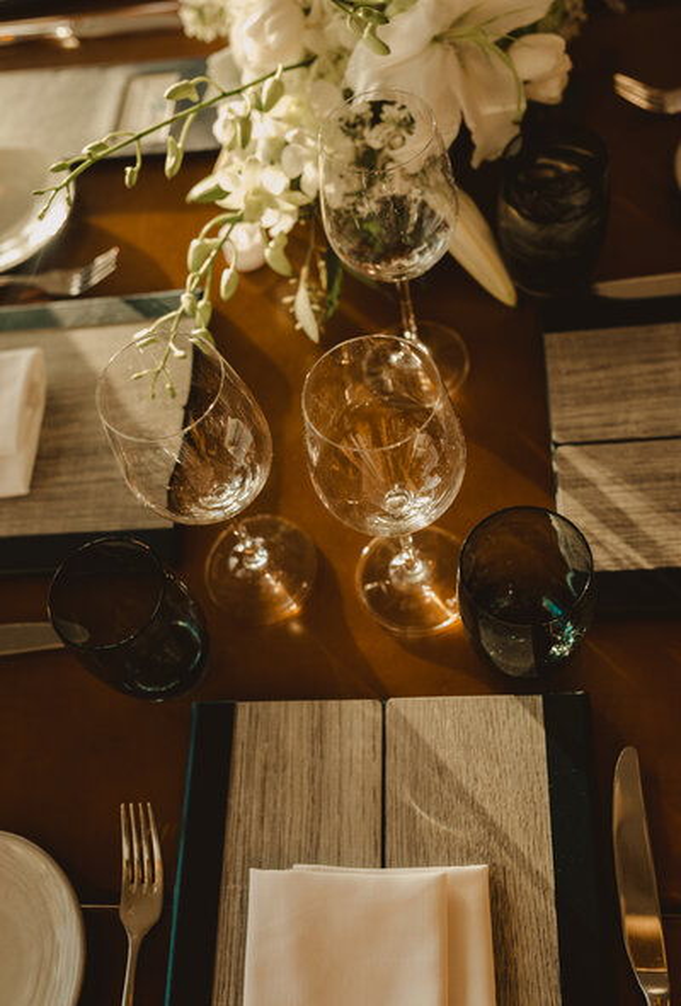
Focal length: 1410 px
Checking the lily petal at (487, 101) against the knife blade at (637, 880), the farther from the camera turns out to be the lily petal.
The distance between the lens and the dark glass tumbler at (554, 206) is 96 cm.
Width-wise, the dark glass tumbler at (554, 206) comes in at 7 cm.
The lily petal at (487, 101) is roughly 4 cm across.
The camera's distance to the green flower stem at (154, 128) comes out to 86 cm.
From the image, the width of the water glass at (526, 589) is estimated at 8 cm.
